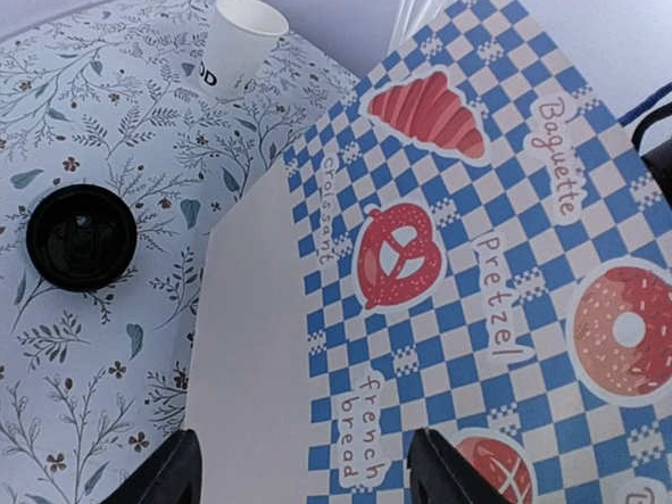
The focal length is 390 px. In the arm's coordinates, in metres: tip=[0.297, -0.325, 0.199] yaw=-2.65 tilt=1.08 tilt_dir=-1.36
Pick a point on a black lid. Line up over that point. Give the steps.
Black lid: at (82, 228)
Where the gripper would land: (180, 459)
Gap right in the picture ~ -0.108 m
Gap up in the picture ~ 0.162 m
Picture right, in the arm's axes = (cos(yaw), sin(yaw)) = (cos(-2.65), sin(-2.65)) = (-0.882, -0.472)
Picture up, in the arm's axes = (-sin(yaw), cos(yaw)) = (0.472, -0.882)
Move = gap right * picture right + gap up * picture up = -0.108 * (-0.882, -0.472) + 0.162 * (0.472, -0.882) = (0.172, -0.092) m
Target = tip + move = (0.297, -0.325) + (0.172, -0.092) = (0.469, -0.417) m
Distance to move = sqrt(0.172**2 + (-0.092)**2) = 0.195 m
Lined up before moving (within 0.02 m)? 0.195 >= 0.02, so no
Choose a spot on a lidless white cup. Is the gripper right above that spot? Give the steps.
Lidless white cup: at (246, 29)
Where the gripper would land: (180, 459)
Gap right in the picture ~ -0.025 m, after correcting for the viewing angle (in raw pixels, the point is right of the landing spot)
Gap up in the picture ~ 0.379 m
Picture right, in the arm's axes = (cos(yaw), sin(yaw)) = (cos(-2.65), sin(-2.65)) = (-0.882, -0.472)
Picture up, in the arm's axes = (-sin(yaw), cos(yaw)) = (0.472, -0.882)
Move = gap right * picture right + gap up * picture up = -0.025 * (-0.882, -0.472) + 0.379 * (0.472, -0.882) = (0.201, -0.322) m
Target = tip + move = (0.297, -0.325) + (0.201, -0.322) = (0.498, -0.647) m
Distance to move = sqrt(0.201**2 + (-0.322)**2) = 0.380 m
Lined up (within 0.02 m)? 0.380 >= 0.02, so no
